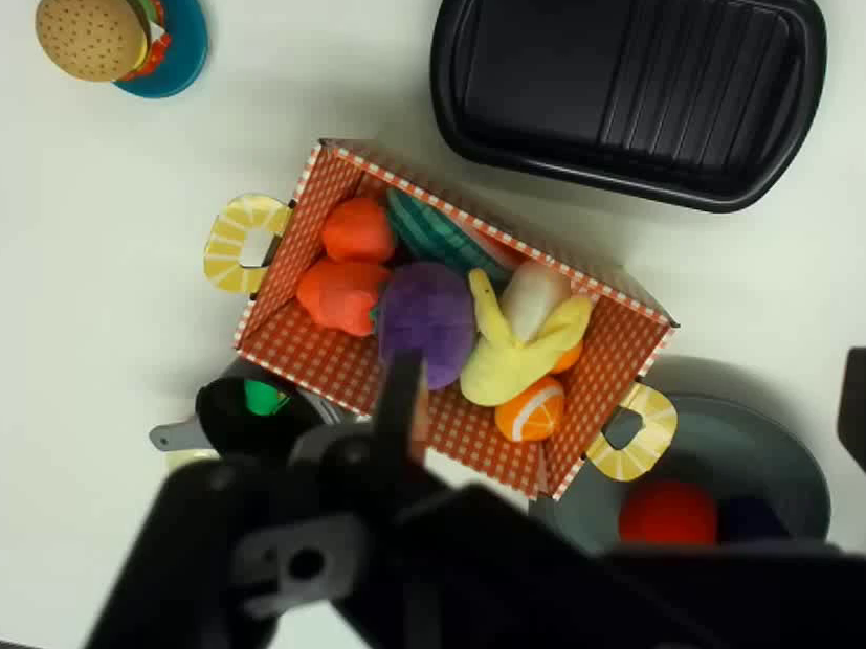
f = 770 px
Laying a cloth over one half of the frame, left or right, which half leaves the toy burger uncovered?
right
To approach the toy burger from the side away from the yellow peeled banana, do I come in from the right or left, in the camera view?
left
If a banner gradually covered the image from the bottom up, which of the toy burger or the yellow peeled banana would be hidden first?
the yellow peeled banana
To tow the red-and-white checkered box seen at column 620, row 341 toward the nearer side edge of the picture, do you pull it right?
yes
Could the robot's hand more easily wrap fully around the black tray seen at column 541, row 53 than around the orange slice-marked ball?
no
Is there more horizontal room between the red-and-white checkered box seen at column 620, row 341 and the left edge of the photo than between it and the right edge?
yes
